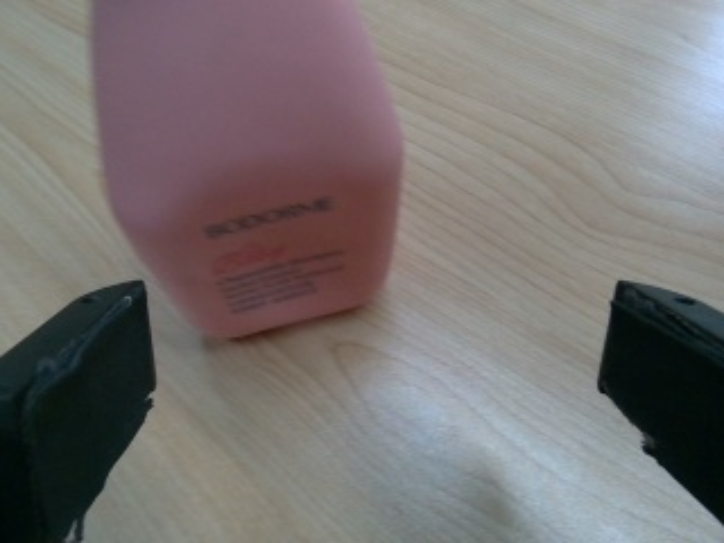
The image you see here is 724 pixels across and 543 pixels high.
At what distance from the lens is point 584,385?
0.152 metres

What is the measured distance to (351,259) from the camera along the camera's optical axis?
0.135 metres

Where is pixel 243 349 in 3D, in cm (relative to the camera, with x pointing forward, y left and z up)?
(15.9, 3.9, -2.5)

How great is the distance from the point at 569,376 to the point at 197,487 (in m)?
0.115

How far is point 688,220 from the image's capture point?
185mm

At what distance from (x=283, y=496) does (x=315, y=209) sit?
8.1 centimetres

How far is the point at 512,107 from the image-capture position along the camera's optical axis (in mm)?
219

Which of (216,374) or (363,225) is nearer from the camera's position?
(363,225)

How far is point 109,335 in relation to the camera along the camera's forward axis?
7.3 cm

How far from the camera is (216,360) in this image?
15.7 centimetres

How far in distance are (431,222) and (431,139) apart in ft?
0.146

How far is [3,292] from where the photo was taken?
171 mm

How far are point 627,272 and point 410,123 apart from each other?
104 millimetres

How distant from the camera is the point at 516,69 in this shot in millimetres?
233

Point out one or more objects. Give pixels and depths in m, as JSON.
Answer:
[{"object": "pink bottle", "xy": [250, 170], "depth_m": 0.100}]

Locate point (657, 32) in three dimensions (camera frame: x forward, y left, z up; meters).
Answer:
(0.247, -0.143, 0.116)

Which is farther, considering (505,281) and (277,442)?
(505,281)

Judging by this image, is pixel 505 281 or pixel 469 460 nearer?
pixel 469 460
